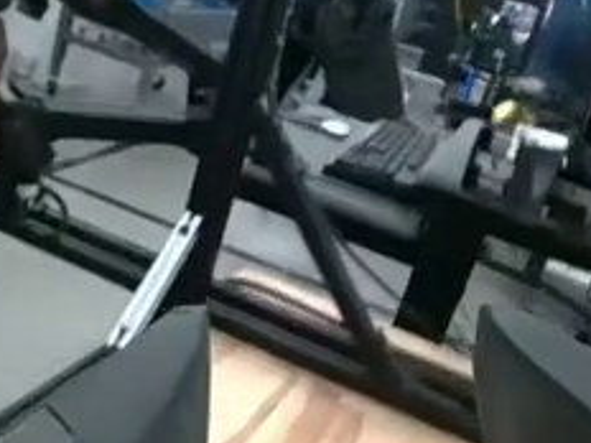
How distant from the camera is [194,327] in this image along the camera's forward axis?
0.099 m

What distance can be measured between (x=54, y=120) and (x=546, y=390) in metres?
0.852

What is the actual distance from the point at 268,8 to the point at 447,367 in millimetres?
417

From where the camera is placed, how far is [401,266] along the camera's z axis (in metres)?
1.146

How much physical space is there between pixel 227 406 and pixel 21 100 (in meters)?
0.393

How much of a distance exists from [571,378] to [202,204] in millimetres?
732

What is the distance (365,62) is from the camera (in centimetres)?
339.6

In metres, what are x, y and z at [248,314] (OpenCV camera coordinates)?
(-0.050, 0.096, 0.860)

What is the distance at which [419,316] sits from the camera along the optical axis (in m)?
1.167

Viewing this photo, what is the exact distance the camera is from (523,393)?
0.089 meters

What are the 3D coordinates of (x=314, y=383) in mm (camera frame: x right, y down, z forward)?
(17, 155, 802)

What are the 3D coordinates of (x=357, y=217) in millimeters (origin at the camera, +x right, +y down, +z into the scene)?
(83, -6, 1133)

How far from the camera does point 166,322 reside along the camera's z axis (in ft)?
0.331

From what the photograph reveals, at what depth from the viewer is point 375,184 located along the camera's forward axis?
4.030 ft

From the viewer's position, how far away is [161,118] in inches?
36.43

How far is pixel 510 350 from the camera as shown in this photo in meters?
0.093

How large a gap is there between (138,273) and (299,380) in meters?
0.204
